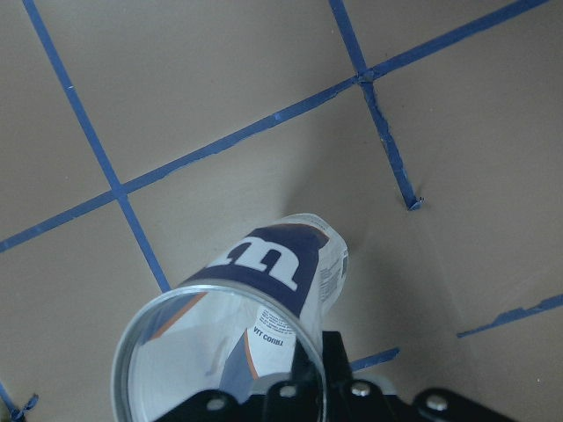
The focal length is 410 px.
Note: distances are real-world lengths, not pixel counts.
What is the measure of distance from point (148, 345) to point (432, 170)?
265 mm

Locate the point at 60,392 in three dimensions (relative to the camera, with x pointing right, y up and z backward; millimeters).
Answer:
(-244, -198, -439)

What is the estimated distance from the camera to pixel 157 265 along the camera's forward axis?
393mm

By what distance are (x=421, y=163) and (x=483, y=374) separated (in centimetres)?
20.2

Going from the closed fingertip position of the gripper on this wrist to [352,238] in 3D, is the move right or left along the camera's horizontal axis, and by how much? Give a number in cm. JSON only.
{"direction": "right", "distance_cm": 4.8}

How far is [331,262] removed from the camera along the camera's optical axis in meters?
0.254

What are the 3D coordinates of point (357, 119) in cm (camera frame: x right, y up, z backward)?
(6.0, 7.6, -34.0)

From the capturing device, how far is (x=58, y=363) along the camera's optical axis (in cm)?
43.2

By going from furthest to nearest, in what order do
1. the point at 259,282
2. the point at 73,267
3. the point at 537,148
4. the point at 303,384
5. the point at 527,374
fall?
the point at 73,267 > the point at 527,374 > the point at 537,148 > the point at 259,282 > the point at 303,384

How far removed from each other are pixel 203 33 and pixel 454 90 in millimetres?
212

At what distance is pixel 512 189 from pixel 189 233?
0.283m

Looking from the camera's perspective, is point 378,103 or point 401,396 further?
point 401,396

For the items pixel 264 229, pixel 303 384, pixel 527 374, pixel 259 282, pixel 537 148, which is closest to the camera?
pixel 303 384

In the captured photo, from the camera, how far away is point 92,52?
0.360 metres

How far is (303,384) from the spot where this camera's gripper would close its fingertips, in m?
0.043

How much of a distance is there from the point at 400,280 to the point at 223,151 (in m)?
0.196

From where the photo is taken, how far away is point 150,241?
0.389 meters

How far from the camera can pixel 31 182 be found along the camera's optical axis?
39.4cm

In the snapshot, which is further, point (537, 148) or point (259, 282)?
point (537, 148)

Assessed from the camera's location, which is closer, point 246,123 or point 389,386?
point 246,123

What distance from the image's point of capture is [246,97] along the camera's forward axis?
0.349 meters

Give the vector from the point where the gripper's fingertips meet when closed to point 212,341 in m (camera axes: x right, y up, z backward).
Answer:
(-0.045, -0.002, -0.027)

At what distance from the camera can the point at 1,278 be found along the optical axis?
1.380 ft

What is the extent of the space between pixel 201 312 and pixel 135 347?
33 millimetres

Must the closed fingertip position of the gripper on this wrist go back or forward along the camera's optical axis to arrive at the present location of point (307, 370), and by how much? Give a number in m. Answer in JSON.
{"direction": "back", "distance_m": 0.033}

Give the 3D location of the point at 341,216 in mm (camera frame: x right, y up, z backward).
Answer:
(50, -6, -359)

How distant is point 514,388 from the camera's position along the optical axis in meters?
0.367
